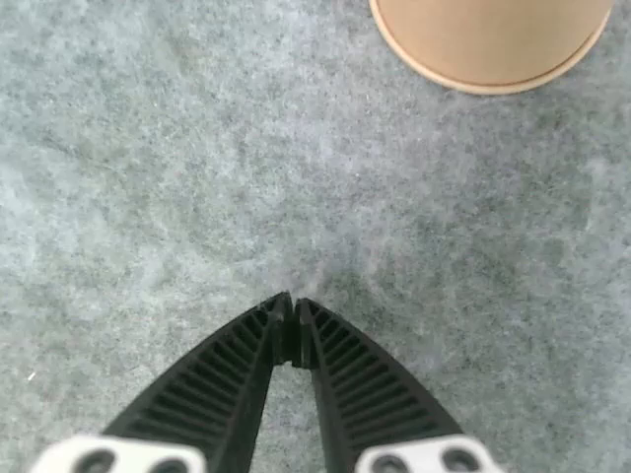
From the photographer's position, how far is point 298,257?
0.14 m

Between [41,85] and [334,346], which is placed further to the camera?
[41,85]

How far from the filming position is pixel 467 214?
138mm

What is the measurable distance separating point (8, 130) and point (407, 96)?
5.02 inches

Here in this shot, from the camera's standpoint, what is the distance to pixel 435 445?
0.07 metres

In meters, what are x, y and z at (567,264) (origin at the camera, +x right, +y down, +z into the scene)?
(0.074, 0.008, 0.136)

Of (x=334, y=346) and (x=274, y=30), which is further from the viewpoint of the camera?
(x=274, y=30)

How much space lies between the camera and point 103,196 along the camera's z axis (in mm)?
139

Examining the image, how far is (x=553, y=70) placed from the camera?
0.444 feet

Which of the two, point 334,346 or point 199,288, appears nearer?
point 334,346

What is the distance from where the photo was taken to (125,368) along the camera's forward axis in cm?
13.5

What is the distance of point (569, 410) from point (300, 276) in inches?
3.53

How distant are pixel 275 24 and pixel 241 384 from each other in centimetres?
11.2

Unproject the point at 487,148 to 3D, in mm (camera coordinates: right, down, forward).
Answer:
(50, -28, 139)

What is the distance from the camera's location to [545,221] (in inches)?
5.39

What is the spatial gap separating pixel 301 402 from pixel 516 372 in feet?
0.21

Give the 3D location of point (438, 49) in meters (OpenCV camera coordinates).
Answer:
(0.033, -0.056, 0.133)

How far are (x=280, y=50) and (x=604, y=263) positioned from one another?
0.12 metres

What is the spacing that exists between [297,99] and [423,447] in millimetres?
107

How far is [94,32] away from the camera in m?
0.14

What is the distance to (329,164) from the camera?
5.52 inches
